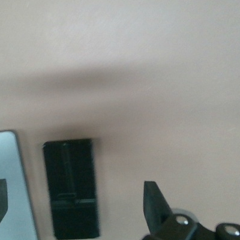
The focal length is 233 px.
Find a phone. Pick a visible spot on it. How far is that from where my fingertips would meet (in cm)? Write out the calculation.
Where the fingertips would meet: at (77, 186), depth ≈ 16.4 cm
Phone: at (71, 187), depth ≈ 33.8 cm
Forward = object depth − fingertip depth = 33.8 − 16.4 = 17.4 cm
Right of the fingertips ≈ -2.1 cm
Down from the fingertips ≈ 6.5 cm
Distance = √(forward² + right² + down²) = √(17.4² + (-2.1)² + 6.5²) = 18.7 cm
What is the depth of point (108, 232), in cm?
36.3
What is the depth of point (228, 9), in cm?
29.8
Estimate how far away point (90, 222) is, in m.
0.349
